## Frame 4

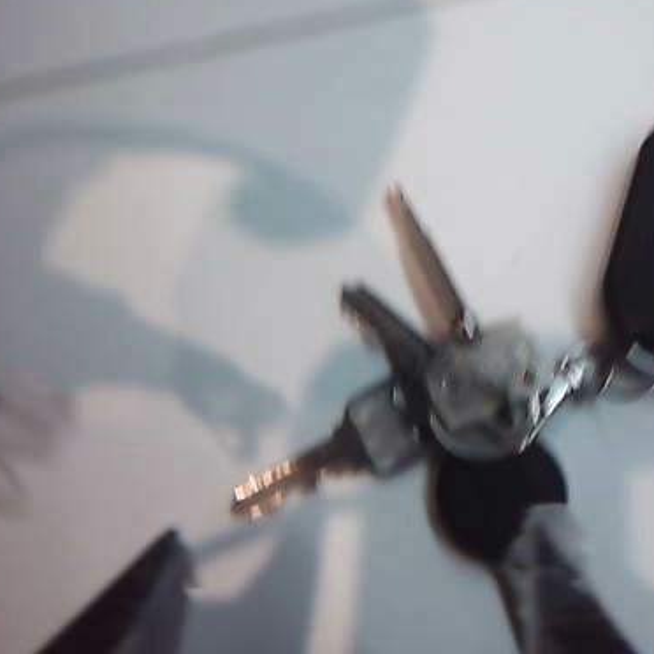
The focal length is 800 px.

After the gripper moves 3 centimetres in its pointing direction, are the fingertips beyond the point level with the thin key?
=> No
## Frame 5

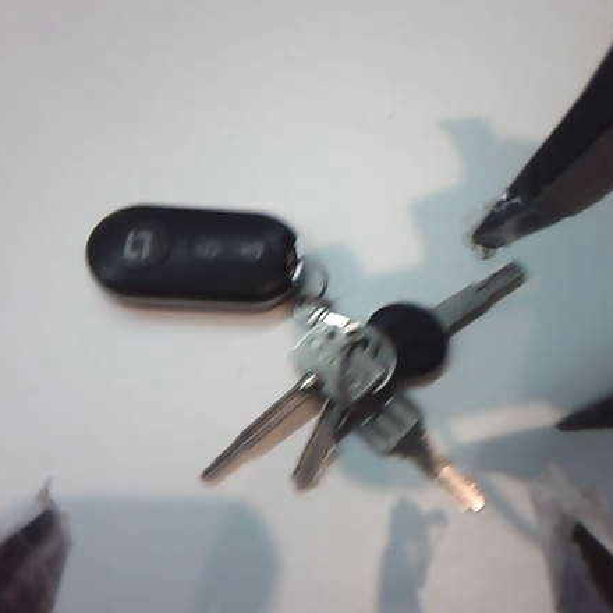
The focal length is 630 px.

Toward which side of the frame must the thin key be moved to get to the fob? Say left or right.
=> Left
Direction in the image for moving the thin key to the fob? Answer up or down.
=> Up
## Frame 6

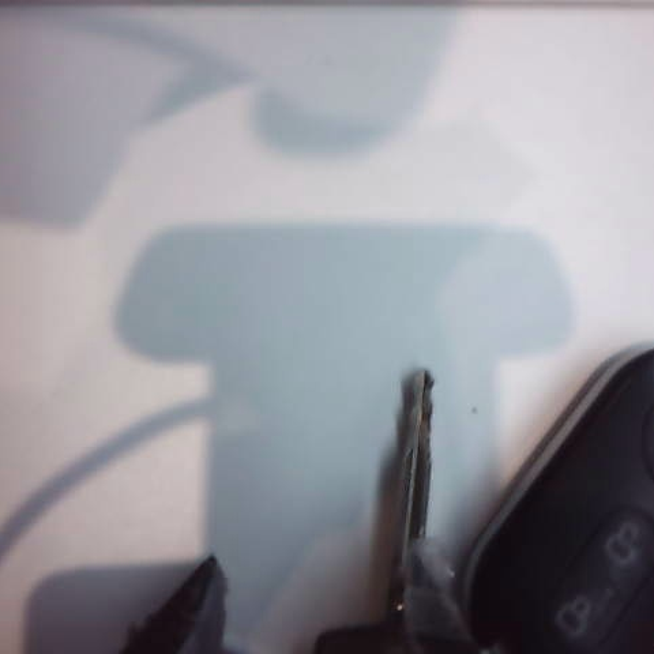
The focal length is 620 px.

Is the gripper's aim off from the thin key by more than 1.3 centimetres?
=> Yes
